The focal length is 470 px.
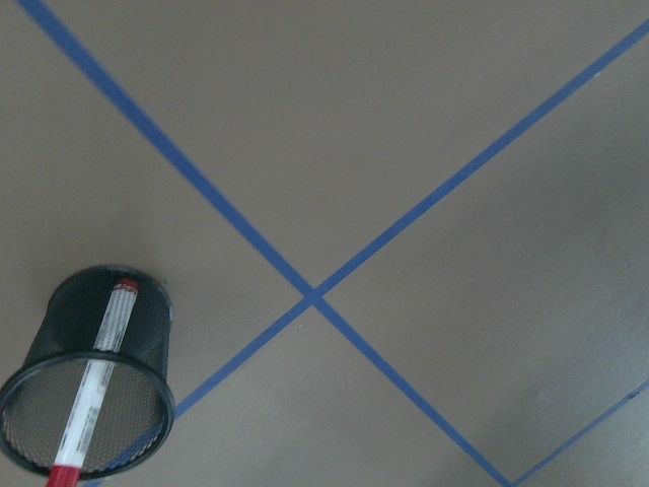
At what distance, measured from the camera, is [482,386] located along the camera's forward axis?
0.476 m

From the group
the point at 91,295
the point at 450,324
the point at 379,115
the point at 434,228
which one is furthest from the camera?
the point at 450,324

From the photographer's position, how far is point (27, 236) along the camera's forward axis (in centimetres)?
29.9

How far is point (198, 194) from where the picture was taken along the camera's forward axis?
31.7cm

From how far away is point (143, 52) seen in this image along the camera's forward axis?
10.72 inches

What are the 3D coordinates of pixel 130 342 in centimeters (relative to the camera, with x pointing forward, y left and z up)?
(26.4, 10.9, -5.4)

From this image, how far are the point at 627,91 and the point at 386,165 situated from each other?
0.204m

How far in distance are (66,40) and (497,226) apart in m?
0.333

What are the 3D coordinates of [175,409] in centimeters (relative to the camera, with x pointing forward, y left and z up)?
(38.9, 12.3, -13.6)

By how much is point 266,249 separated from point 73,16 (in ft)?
0.602

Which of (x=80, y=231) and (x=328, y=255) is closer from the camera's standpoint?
(x=80, y=231)

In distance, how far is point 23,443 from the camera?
25.8 cm

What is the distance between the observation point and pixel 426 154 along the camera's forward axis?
348 millimetres

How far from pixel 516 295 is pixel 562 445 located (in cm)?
25.4

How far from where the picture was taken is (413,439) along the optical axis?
484 mm

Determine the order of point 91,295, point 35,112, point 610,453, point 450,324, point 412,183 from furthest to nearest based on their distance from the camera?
point 610,453 → point 450,324 → point 412,183 → point 91,295 → point 35,112

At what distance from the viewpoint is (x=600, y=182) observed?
402mm

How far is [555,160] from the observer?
381 millimetres

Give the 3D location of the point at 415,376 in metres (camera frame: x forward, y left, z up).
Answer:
(0.446, -0.086, -0.125)

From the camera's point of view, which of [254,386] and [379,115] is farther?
[254,386]

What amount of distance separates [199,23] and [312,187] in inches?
4.93

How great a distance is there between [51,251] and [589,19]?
0.404 metres

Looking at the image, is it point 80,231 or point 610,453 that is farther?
point 610,453
